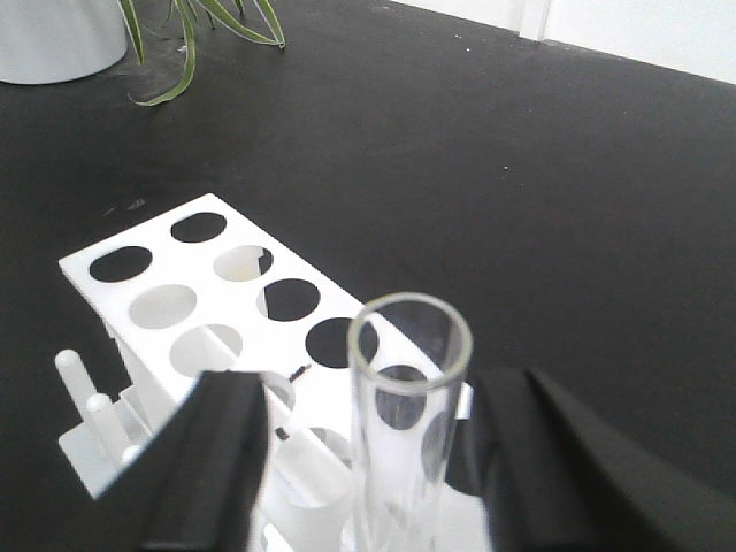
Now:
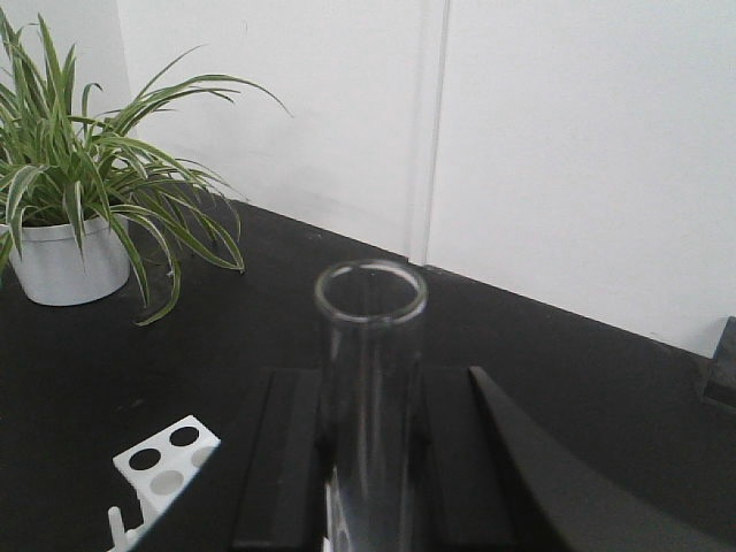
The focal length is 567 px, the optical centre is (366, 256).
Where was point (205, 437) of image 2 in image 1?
[238, 231]
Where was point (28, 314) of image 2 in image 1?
out of view
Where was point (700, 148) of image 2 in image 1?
out of view
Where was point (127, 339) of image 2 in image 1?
[122, 124]
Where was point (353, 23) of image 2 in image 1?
out of view
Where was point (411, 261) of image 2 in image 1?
[521, 35]
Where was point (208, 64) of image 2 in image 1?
out of view
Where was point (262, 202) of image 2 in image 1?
out of view
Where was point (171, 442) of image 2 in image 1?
[174, 237]
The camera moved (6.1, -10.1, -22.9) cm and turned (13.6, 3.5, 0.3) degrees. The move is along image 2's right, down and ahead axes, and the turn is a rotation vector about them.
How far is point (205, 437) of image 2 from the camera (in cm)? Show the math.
Match in image 1: (238, 231)
Lens distortion: small
Corrected for the turn = (238, 231) rotated by (-13.6, -3.5, -0.3) degrees = (198, 369)
Shift in y = 369 − 437 = -68 px
Pixels from centre = 369 − 256 = 113 px
Depth = (focal length × move down − pixels from centre × move ahead) / shift = (567 × (-10.1) − 113 × (-22.9)) / (-68) = (-5726.7 − (-2587.7)) / (-68) = -3139 / (-68) = 46.2 cm
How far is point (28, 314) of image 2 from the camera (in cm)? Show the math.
Match in image 1: out of view, so can't triangulate
Depth by eye ≈ 77.0 cm
